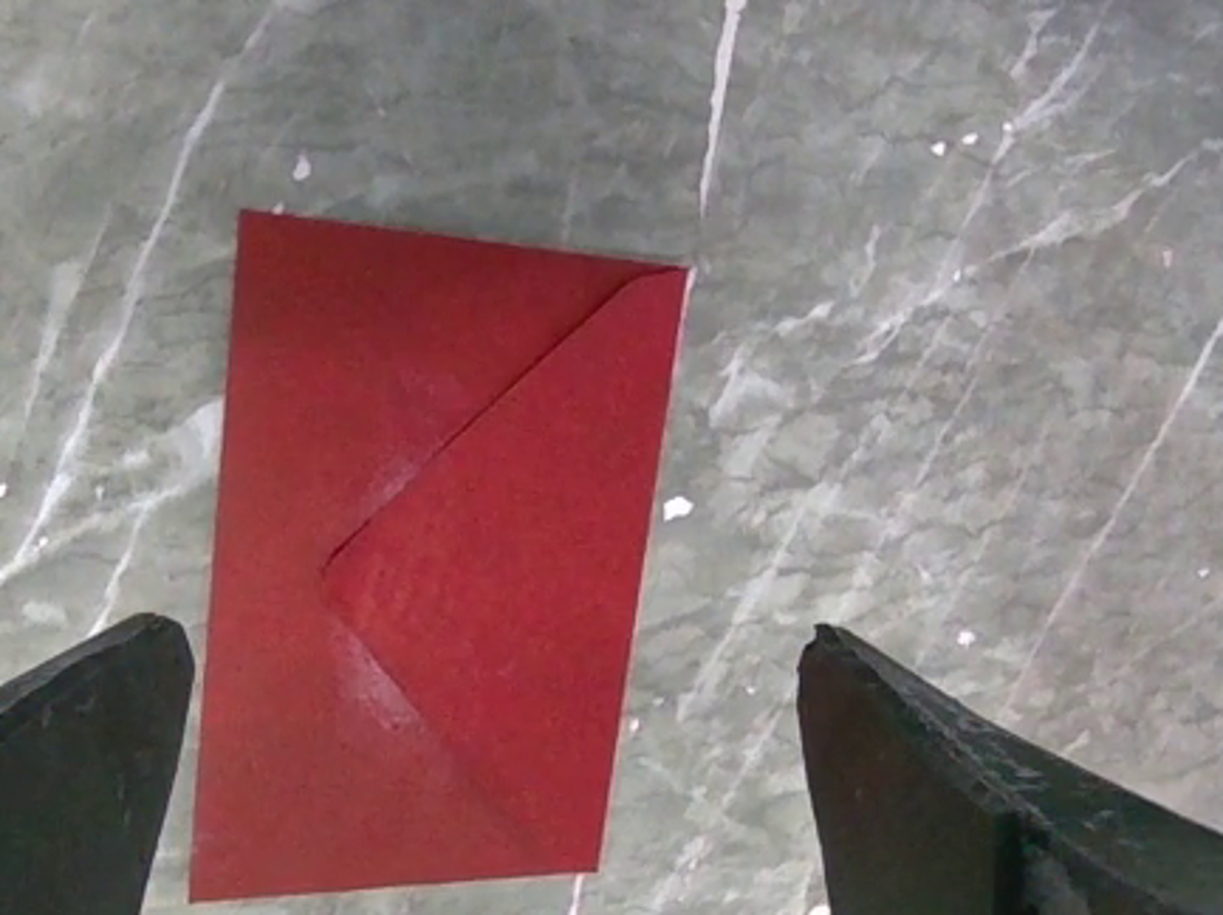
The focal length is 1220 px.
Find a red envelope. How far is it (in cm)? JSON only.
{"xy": [456, 365], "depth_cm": 29.2}
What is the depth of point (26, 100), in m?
0.249
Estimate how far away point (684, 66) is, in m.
0.300
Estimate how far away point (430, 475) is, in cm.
29.6
